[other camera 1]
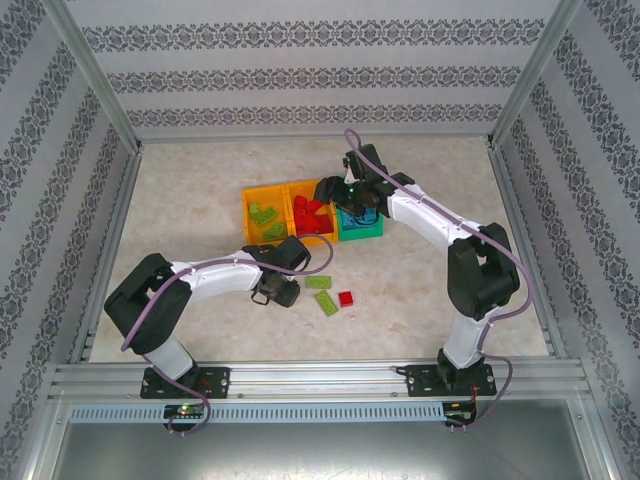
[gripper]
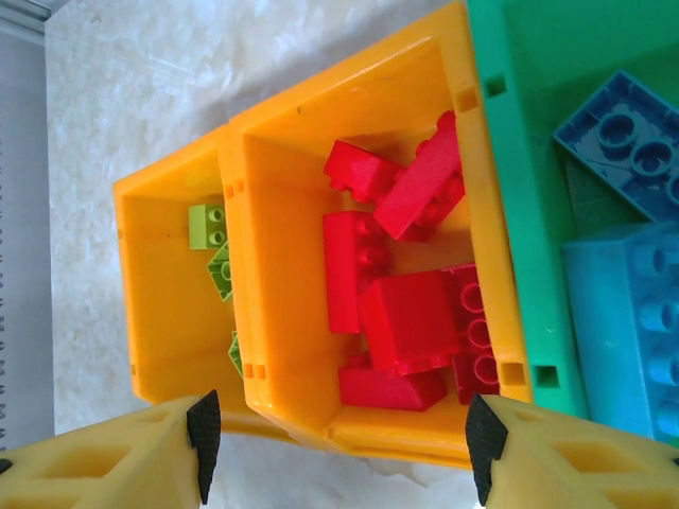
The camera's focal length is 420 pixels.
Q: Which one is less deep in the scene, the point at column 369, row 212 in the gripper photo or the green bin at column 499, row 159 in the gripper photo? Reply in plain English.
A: That would be the green bin at column 499, row 159 in the gripper photo.
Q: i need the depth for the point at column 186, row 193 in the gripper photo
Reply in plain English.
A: Maybe 284 millimetres.
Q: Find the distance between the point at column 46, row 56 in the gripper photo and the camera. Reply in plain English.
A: It's about 543 millimetres away.
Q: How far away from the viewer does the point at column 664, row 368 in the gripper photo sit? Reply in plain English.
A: About 118 millimetres.
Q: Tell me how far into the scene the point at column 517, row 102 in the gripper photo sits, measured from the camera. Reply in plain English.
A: Roughly 125 millimetres.
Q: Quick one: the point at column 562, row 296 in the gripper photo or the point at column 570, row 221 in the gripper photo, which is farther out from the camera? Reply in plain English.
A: It's the point at column 570, row 221 in the gripper photo.
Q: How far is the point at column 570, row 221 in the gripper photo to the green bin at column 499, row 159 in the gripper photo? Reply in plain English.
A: Straight line: 62 millimetres.
